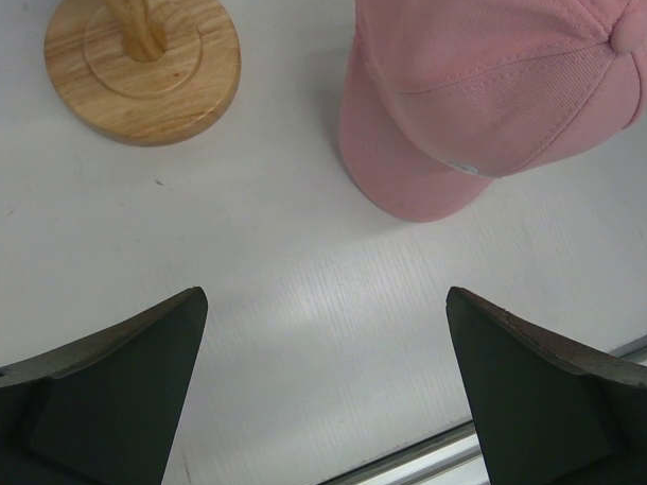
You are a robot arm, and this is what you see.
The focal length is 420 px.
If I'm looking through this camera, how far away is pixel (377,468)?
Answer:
approximately 32.9 cm
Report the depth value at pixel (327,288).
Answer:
approximately 35.0 cm
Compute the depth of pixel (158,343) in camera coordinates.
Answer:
approximately 11.0 cm
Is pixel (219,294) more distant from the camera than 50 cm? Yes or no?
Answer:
no
